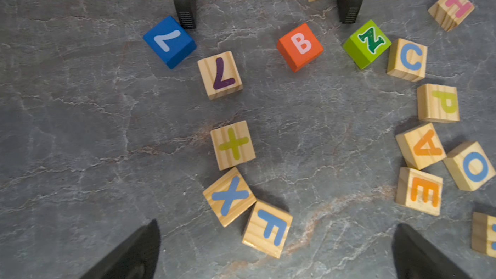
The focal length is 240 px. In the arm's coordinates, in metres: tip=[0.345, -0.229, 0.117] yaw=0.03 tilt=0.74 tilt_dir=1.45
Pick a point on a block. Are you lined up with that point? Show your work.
Block: pixel (269, 224)
Spot straight below the gripper: (251, 208)
Offset right in the image ≈ 0.014 m
Offset up in the image ≈ -0.011 m
Image right, in the arm's axes = (cos(yaw), sin(yaw)) = (cos(0.03), sin(0.03)) = (1.000, 0.030)
Image up, in the arm's axes = (-sin(yaw), cos(yaw)) = (-0.030, 1.000)
Move = offset right * image right + offset up * image up = 0.014 * (1.000, 0.030) + (-0.011) * (-0.030, 1.000) = (0.014, -0.011) m
New position = tip + move = (0.345, -0.229) + (0.014, -0.011) = (0.359, -0.240) m
Distance to move = sqrt(0.014^2 + (-0.011)^2) = 0.018 m
Lined up (within 0.02 m)? 0.018 < 0.02, so yes
